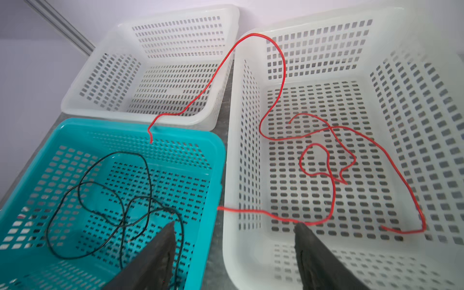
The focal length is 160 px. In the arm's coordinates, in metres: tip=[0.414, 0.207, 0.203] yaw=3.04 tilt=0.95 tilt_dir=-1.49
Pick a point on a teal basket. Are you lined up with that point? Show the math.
Teal basket: at (184, 155)
Spot straight below the gripper: (260, 227)
Gap right in the image: about -0.119 m
Gap up in the image: about 0.104 m
Image right, in the arm's axes = (cos(yaw), sin(yaw)) = (cos(3.04), sin(3.04)) = (-0.995, 0.101)
Image up, in the arm's axes = (-sin(yaw), cos(yaw)) = (-0.101, -0.995)
Move = gap right * image right + gap up * image up = -0.119 * (-0.995, 0.101) + 0.104 * (-0.101, -0.995) = (0.108, -0.115) m
Target = tip + move = (0.414, 0.207) + (0.108, -0.115) = (0.522, 0.092) m
Length of the move = sqrt(0.108^2 + (-0.115)^2) = 0.158 m
Lined up (within 0.02 m)? 0.158 >= 0.02, so no
